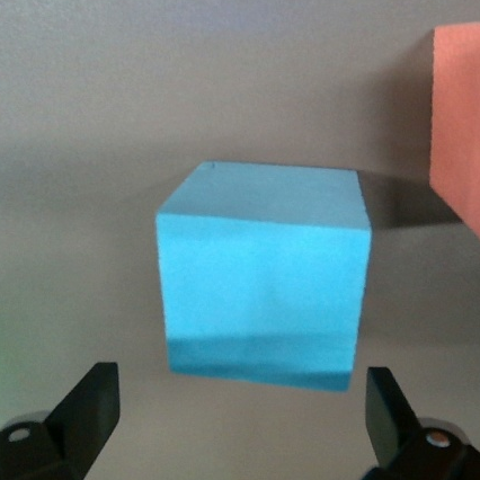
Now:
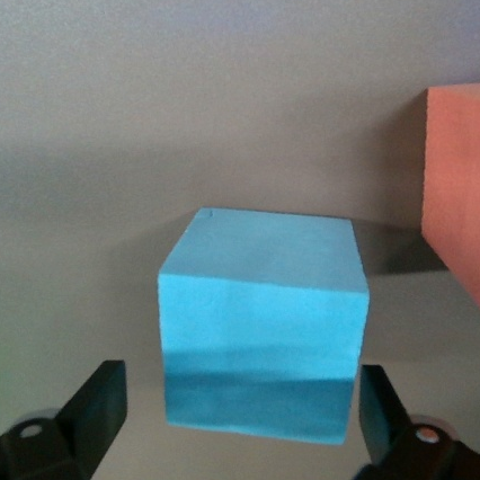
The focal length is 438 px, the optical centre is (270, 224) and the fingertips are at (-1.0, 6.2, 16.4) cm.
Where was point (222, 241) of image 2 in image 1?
[223, 188]
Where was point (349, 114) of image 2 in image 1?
[353, 59]
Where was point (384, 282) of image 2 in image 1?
[392, 235]
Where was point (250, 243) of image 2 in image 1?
[251, 189]
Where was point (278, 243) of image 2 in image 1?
[280, 189]
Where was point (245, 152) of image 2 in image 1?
[246, 103]
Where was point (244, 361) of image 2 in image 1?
[246, 303]
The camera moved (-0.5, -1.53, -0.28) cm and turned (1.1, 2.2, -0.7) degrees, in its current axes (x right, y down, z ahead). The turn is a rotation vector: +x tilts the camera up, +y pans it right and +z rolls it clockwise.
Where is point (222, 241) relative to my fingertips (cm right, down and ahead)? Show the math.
In image 1: (223, 188)
Lens distortion: small
With the camera's turn undone = (223, 188) rotated by (-1.1, -2.2, 0.7) degrees = (206, 196)
Disparity in y = 196 − 241 = -45 px
Pixels from centre = 196 − 224 = -28 px
Depth = (focal length × move down − pixels from centre × move ahead) ÷ disparity = (438 × (-1.53) − (-28) × (-0.28)) ÷ (-45) = (-670.14 − 7.84) ÷ (-45) = -677.98 ÷ (-45) = 15.1 cm
Right of the camera = (x − centre x) × depth ÷ focal length = (222 − 270) × 15.1 ÷ 438 = -1.7 cm
Down from the camera = (y − centre y) × depth ÷ focal length = (241 − 224) × 15.1 ÷ 438 = 0.6 cm
From the fingertips = (right, down, depth) − fingertips = (-1.7, 0.6, 15.1) − (-1.0, 6.2, 16.4) = (-0.7, -5.6, -1.3) cm
Is that point where the fingertips would close? no
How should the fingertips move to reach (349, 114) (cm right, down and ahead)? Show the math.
In image 1: (353, 59)
Lens distortion: small
With the camera's turn undone = (353, 59) rotated by (-1.1, -2.2, 0.7) degrees = (337, 70)
Disparity in y = 70 − 114 = -44 px
Pixels from centre = 70 − 224 = -154 px
Depth = (focal length × move down − pixels from centre × move ahead) ÷ disparity = (438 × (-1.53) − (-154) × (-0.28)) ÷ (-44) = (-670.14 − 43.12) ÷ (-44) = -713.26 ÷ (-44) = 16.2 cm
Right of the camera = (x − centre x) × depth ÷ focal length = (349 − 270) × 16.2 ÷ 438 = 2.9 cm
Down from the camera = (y − centre y) × depth ÷ focal length = (114 − 224) × 16.2 ÷ 438 = -4.1 cm
From the fingertips = (right, down, depth) − fingertips = (2.9, -4.1, 16.2) − (-1.0, 6.2, 16.4) = (3.9, -10.3, -0.2) cm
Is that point where the fingertips would close? no
